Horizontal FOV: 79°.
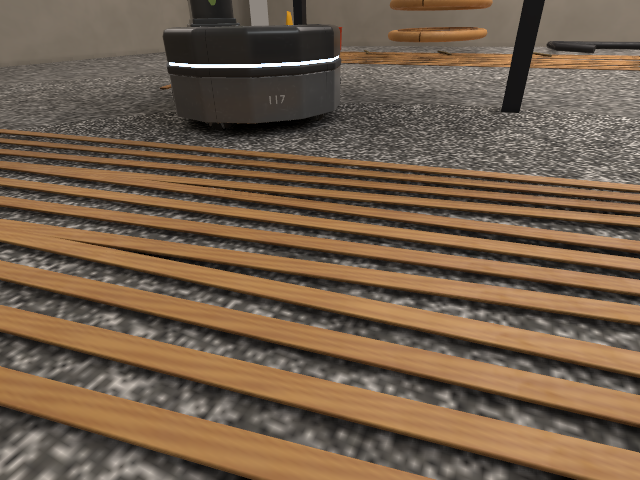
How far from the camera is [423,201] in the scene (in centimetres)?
62.6

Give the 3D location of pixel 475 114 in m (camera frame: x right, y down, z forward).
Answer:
(0.497, -0.401, 1.231)

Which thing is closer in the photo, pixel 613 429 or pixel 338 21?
pixel 613 429

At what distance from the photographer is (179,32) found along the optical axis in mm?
972

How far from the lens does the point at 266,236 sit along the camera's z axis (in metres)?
0.53

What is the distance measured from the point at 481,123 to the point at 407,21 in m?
4.00

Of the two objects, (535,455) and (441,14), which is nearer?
(535,455)

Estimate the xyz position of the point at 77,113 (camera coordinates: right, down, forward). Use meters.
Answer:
(-0.864, -0.451, 1.370)

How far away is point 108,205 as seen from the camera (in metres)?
0.66

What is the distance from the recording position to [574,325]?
1.249ft

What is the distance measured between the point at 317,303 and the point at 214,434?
164mm

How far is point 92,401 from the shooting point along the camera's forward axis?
30.3cm

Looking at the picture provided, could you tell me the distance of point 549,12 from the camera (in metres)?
3.86

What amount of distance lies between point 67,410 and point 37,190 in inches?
22.44

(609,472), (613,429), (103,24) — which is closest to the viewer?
(609,472)

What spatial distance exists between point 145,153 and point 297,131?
15.92 inches

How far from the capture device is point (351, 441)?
0.918ft

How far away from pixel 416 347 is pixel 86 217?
53.3 centimetres

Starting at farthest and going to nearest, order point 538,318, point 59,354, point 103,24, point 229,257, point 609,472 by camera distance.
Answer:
1. point 103,24
2. point 229,257
3. point 538,318
4. point 59,354
5. point 609,472

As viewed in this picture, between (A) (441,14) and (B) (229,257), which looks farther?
(A) (441,14)

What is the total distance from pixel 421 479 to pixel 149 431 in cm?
19.3

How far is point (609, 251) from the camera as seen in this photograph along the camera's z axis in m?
0.50

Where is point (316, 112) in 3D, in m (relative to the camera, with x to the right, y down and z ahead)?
(-0.010, -0.361, 1.090)
